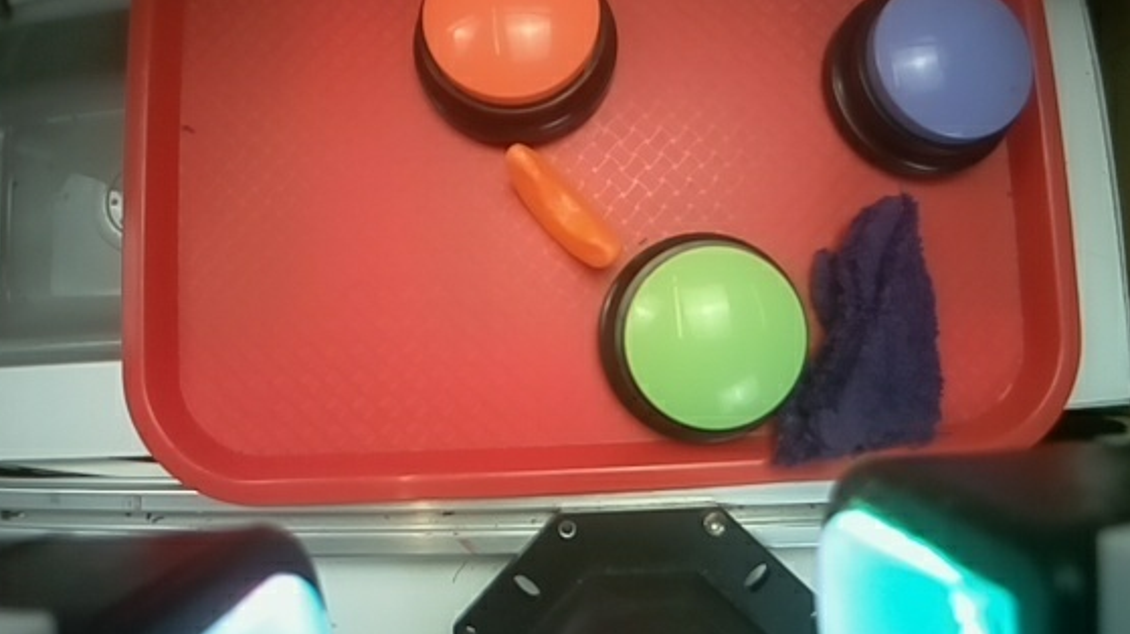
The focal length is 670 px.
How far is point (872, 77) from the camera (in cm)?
26.4
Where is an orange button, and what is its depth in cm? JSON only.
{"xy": [510, 5], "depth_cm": 25.4}
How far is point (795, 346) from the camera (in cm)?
24.7
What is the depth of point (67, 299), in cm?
27.7
